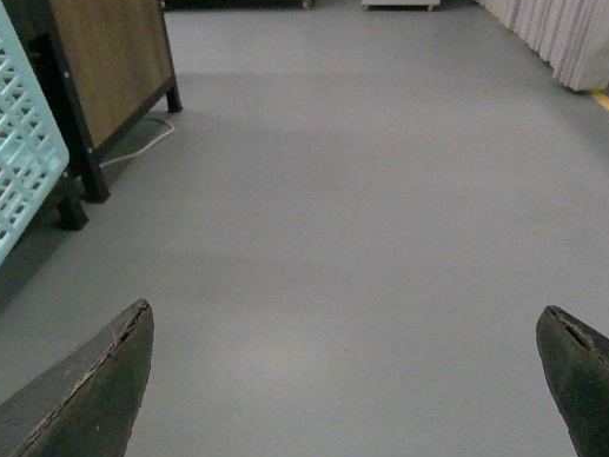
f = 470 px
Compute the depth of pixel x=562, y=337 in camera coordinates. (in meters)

0.091

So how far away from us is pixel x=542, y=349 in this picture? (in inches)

3.9

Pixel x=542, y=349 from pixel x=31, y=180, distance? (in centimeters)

38.8

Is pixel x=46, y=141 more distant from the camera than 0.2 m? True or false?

True.

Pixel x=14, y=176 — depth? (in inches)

14.1

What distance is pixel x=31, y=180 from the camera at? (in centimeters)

37.2

